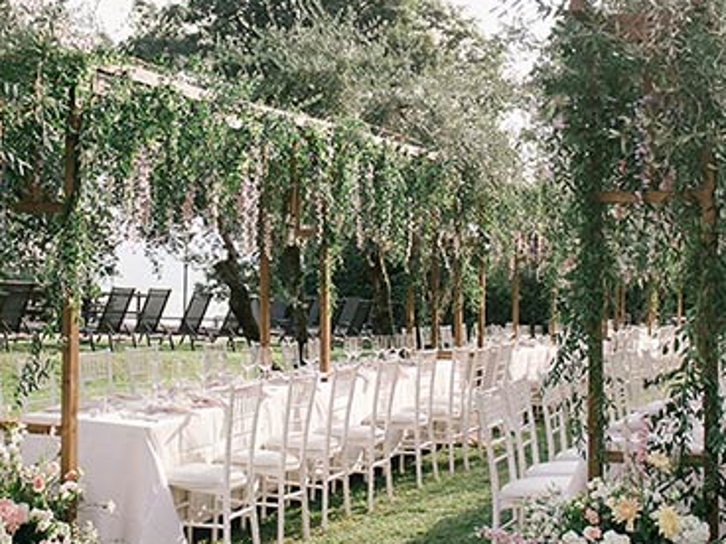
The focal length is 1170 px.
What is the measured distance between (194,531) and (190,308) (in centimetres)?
1310

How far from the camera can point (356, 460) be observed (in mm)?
7843

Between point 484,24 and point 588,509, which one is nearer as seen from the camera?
point 588,509

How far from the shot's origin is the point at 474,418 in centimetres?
985

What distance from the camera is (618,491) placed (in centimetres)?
444

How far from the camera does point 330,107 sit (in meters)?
13.6

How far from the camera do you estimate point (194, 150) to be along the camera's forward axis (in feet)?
24.1

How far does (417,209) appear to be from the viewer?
38.8 ft

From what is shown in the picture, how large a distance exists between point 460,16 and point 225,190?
15.6m

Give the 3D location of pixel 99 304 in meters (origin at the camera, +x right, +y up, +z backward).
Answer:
(-4.30, -0.53, -18.88)

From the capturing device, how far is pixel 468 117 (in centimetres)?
1238

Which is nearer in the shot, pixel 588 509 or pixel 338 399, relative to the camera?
pixel 588 509

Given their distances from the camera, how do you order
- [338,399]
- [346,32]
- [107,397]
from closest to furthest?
[107,397] < [338,399] < [346,32]

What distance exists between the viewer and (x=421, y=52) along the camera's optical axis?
2047 cm

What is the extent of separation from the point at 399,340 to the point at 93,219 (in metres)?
5.60

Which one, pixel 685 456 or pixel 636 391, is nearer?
pixel 685 456

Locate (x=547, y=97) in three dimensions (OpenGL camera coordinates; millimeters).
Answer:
(728, 690, -4658)

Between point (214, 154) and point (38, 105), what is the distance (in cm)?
249

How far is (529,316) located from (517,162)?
11265 millimetres

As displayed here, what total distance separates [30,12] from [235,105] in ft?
7.35

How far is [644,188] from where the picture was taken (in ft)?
15.1

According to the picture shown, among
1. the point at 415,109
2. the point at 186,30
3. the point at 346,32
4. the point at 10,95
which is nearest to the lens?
the point at 10,95

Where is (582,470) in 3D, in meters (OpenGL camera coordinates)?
(0.96, -0.87, -5.11)
